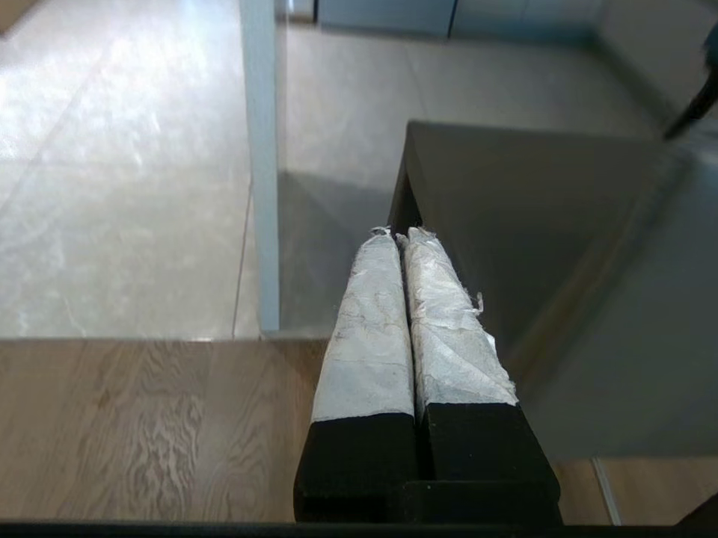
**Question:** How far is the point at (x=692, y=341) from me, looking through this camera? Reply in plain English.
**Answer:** Approximately 0.251 m.

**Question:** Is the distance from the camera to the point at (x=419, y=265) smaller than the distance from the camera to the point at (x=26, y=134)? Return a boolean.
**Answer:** True

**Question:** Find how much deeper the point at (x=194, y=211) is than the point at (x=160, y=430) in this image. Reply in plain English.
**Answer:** It's 0.409 m farther away.

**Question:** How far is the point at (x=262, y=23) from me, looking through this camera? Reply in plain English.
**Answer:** 0.604 m from the camera.

